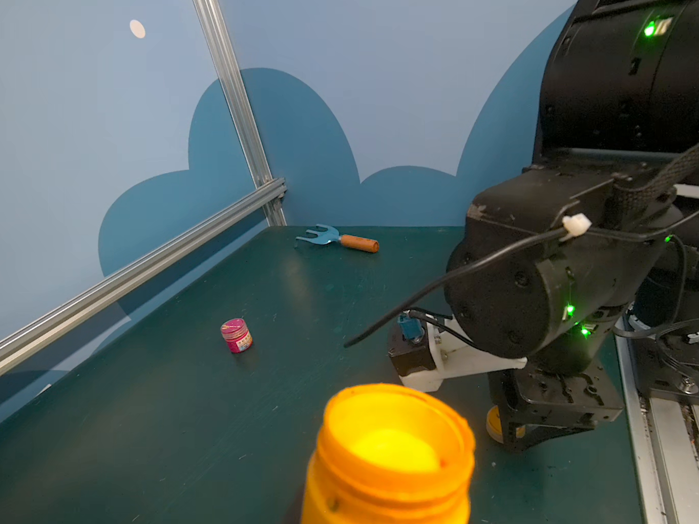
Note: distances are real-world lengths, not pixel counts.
Query: The point at (359, 184) to the point at (368, 222), how far?
Result: Roughly 81 mm in a straight line.
Query: How far off is the paint jar located at (390, 467) from whoever took this picture?
Result: That's 55 mm.
Query: Distance from the paint jar located at (390, 467) to the point at (260, 40)?
Result: That's roughly 797 mm.
Query: Answer this for the image: the point at (432, 70) closer to the camera than the point at (359, 184)?
Result: Yes.
